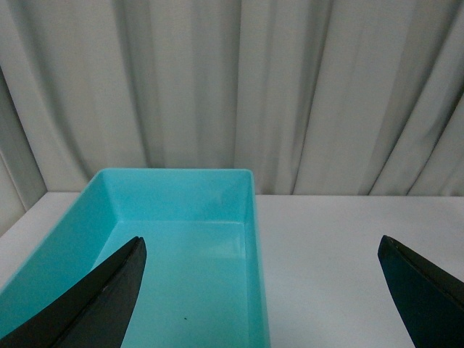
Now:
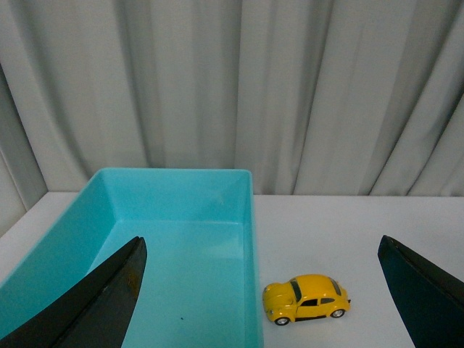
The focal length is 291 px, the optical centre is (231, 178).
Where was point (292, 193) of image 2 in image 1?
[292, 193]
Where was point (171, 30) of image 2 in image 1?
[171, 30]
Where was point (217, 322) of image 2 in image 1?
[219, 322]
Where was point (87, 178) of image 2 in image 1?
[87, 179]
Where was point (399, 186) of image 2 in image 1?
[398, 186]
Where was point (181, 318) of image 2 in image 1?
[184, 318]
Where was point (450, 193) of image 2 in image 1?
[450, 193]
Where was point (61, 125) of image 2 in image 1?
[61, 125]
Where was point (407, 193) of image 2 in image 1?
[407, 193]
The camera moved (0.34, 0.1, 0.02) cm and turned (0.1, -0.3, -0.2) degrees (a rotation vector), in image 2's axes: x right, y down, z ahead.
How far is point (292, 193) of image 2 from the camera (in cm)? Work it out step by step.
Same point in image 1: (292, 193)
Lens distortion: small
Without the rotation = (292, 193) rotated by (-0.1, 0.3, 0.2) degrees = (294, 194)
Disparity in x = 294 - 292 = 2 px, too small to triangulate
Depth by eye ≈ 57.9 cm
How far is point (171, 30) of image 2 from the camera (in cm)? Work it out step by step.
Same point in image 1: (171, 30)
Lens distortion: small
Without the rotation = (171, 30) rotated by (-0.1, 0.3, 0.2) degrees = (173, 31)
Disparity in x = 173 - 171 = 2 px, too small to triangulate
Depth by eye ≈ 39.8 cm
